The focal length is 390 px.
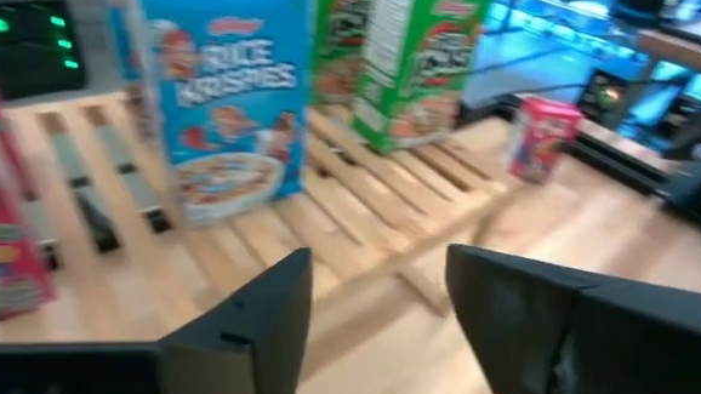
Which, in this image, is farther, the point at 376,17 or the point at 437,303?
the point at 437,303

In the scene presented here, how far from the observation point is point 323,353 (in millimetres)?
371

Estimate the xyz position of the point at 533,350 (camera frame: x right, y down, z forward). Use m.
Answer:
(0.031, 0.026, 0.067)

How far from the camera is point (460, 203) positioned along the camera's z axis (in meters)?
0.274

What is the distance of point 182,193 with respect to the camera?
189mm

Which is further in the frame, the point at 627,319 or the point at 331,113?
the point at 331,113

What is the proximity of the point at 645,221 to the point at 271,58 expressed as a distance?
650mm

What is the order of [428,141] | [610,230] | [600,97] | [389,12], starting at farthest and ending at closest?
[600,97], [610,230], [428,141], [389,12]

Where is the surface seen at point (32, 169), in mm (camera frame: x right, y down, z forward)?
(-182, -16, 218)

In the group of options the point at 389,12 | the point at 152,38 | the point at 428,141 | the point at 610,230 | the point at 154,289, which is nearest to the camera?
the point at 152,38

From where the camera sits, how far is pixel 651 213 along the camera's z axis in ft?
2.019

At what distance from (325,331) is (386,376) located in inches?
2.86

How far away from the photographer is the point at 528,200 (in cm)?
59.3

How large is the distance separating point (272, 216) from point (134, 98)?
11.9 centimetres

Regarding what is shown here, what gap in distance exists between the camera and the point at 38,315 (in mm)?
157

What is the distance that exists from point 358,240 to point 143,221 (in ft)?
0.388

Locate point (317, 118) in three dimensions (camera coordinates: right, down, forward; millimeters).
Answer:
(-27, -63, 315)

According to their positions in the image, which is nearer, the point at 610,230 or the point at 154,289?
the point at 154,289

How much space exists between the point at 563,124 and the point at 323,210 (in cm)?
46.7

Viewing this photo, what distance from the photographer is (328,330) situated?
0.394 metres

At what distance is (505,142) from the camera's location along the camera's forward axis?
27.98 inches

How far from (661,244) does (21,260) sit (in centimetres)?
70.2

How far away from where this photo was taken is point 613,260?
0.517 metres
